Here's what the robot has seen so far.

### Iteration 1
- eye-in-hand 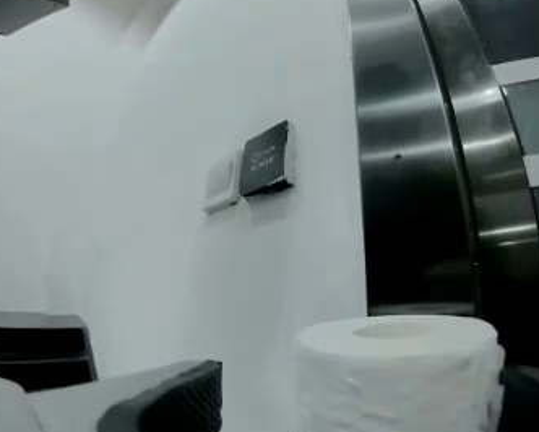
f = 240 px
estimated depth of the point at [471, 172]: 27.9 cm

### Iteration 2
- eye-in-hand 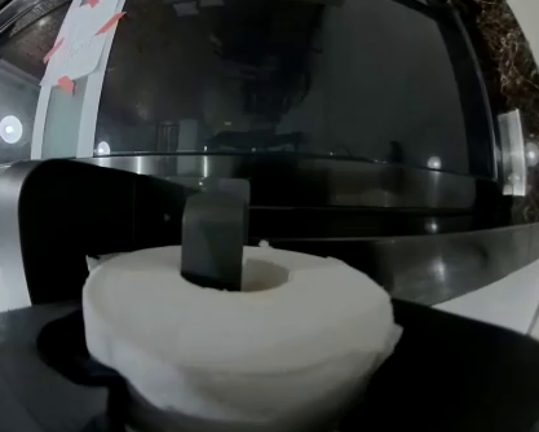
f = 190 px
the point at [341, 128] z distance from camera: 35.4 cm
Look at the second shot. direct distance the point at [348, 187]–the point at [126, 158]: 43.6 cm
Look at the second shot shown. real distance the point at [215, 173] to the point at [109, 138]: 25.3 cm
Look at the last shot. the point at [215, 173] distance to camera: 33.1 cm
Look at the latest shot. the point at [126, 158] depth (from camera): 30.8 cm
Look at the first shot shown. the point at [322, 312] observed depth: 23.1 cm
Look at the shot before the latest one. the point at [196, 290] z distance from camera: 41.1 cm
